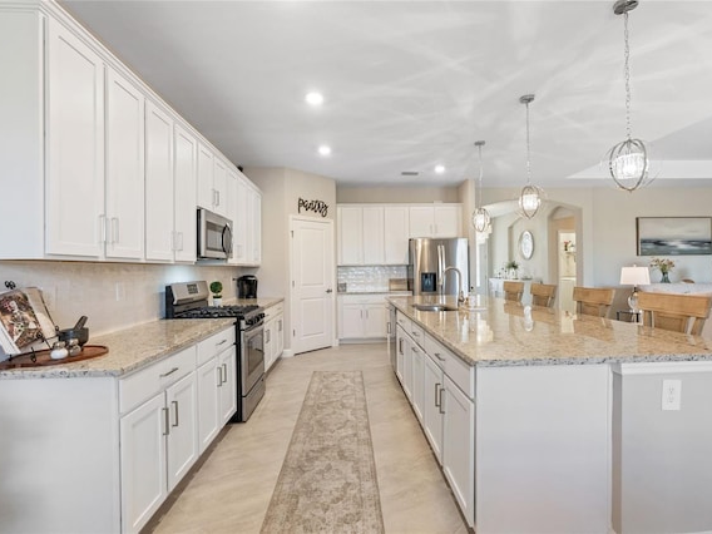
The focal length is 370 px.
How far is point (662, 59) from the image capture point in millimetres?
2585

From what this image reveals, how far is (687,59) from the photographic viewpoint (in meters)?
2.59

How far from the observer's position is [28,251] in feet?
5.06

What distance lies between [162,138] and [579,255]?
6952 millimetres

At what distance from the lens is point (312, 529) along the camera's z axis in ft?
5.95

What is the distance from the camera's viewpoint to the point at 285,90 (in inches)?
119

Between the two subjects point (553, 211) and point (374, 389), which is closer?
point (374, 389)

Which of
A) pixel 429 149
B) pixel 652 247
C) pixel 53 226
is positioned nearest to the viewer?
pixel 53 226

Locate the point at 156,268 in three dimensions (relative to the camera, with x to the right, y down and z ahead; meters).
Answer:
(-1.62, 0.02, 3.05)

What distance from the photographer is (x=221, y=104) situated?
331cm

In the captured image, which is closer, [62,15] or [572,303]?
[62,15]

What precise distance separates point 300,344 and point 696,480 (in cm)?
453

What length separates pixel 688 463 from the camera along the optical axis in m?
1.61

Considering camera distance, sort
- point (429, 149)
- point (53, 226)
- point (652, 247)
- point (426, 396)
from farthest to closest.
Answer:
point (652, 247) → point (429, 149) → point (426, 396) → point (53, 226)

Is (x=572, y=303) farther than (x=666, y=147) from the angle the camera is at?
Yes

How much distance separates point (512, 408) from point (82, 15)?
3064 millimetres

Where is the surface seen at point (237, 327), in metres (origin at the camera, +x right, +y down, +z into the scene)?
(-0.96, 0.49, 3.04)

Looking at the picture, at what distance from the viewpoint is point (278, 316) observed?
16.2 ft

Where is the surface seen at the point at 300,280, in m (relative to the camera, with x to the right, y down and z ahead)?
(-0.82, 0.19, 5.53)

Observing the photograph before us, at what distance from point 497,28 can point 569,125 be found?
2.15 metres

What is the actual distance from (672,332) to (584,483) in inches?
40.1

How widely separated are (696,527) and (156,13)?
3716 mm

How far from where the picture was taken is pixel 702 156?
5.38 m
